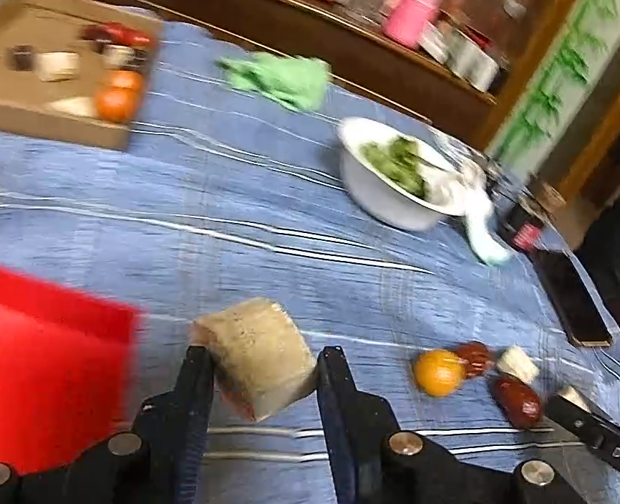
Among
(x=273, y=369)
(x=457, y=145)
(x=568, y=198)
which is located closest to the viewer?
(x=273, y=369)

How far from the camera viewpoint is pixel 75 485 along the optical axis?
2.34 inches

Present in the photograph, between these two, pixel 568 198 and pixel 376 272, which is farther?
pixel 568 198

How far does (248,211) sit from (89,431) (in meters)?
0.206

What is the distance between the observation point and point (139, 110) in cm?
38.4

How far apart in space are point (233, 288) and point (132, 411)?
0.359ft

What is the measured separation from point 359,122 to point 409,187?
3.72 inches

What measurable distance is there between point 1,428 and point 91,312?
75 mm

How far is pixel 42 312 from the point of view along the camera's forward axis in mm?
194

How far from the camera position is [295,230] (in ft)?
1.112

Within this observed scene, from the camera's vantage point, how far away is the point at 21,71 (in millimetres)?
338

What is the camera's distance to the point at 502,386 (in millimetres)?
303

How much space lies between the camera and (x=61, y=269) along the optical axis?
0.755ft

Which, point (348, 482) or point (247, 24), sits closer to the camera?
point (348, 482)

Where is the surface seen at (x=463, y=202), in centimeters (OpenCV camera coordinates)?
(15.4, -4.8, 42.0)

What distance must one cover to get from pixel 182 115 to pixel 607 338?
0.542 metres

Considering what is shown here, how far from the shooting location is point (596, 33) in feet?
2.566

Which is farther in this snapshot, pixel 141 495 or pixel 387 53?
pixel 387 53

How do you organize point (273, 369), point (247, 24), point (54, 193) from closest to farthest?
1. point (273, 369)
2. point (54, 193)
3. point (247, 24)

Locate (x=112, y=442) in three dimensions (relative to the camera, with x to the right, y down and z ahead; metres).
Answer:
(-0.037, 0.036, 0.072)

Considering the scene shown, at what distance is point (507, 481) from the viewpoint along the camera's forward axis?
7.1 cm

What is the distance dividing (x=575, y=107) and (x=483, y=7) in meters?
0.332

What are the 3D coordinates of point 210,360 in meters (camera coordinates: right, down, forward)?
(-0.025, 0.027, 0.107)
